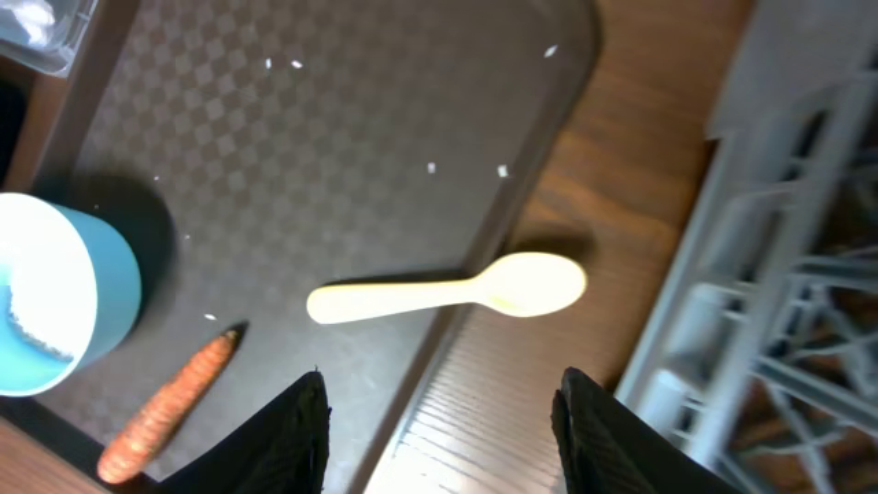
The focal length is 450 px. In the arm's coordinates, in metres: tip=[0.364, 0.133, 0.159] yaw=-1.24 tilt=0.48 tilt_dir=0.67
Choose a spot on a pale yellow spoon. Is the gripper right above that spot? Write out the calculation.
Pale yellow spoon: at (528, 286)
Spot straight below the gripper: (484, 310)
Gap right in the image ≈ 0.025 m
Gap up in the image ≈ 0.015 m
Image right, in the arm's axes = (cos(yaw), sin(yaw)) = (cos(-1.24), sin(-1.24)) = (0.325, -0.946)
Image up, in the arm's axes = (-sin(yaw), cos(yaw)) = (0.946, 0.325)
Move = gap right × image right + gap up × image up = 0.025 × (0.325, -0.946) + 0.015 × (0.946, 0.325) = (0.022, -0.019) m
Goal = tip + move = (0.364, 0.133) + (0.022, -0.019) = (0.386, 0.114) m
Distance to move = √(0.022² + (-0.019)²) = 0.029 m
Lined up (within 0.02 m)? 0.029 ≥ 0.02, so no
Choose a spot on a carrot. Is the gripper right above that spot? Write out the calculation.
Carrot: at (132, 450)
Spot straight below the gripper: (484, 310)
Gap right in the image ≈ -0.218 m
Gap up in the image ≈ -0.093 m
Image right, in the arm's axes = (cos(yaw), sin(yaw)) = (cos(-1.24), sin(-1.24)) = (0.325, -0.946)
Image up, in the arm's axes = (-sin(yaw), cos(yaw)) = (0.946, 0.325)
Move = gap right × image right + gap up × image up = -0.218 × (0.325, -0.946) + (-0.093) × (0.946, 0.325) = (-0.159, 0.176) m
Goal = tip + move = (0.364, 0.133) + (-0.159, 0.176) = (0.205, 0.309) m
Distance to move = √((-0.159)² + 0.176²) = 0.237 m
Lined up (within 0.02 m)? 0.237 ≥ 0.02, so no
